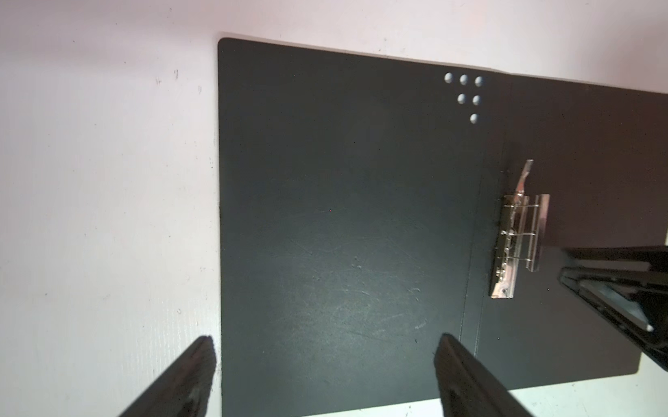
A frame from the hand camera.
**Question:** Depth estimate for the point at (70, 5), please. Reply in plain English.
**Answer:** Approximately 169 mm.

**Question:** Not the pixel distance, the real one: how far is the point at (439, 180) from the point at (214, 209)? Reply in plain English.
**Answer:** Best guess: 198 mm.

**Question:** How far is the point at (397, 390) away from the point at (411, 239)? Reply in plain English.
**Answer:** Approximately 148 mm.

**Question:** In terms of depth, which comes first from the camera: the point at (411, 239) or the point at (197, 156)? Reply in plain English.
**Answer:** Closer: the point at (197, 156)

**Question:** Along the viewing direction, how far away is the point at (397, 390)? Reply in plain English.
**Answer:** The depth is 286 mm.

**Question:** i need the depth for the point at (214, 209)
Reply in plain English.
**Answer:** About 213 mm from the camera.

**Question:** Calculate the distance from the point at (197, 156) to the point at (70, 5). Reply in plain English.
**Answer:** Just about 118 mm.

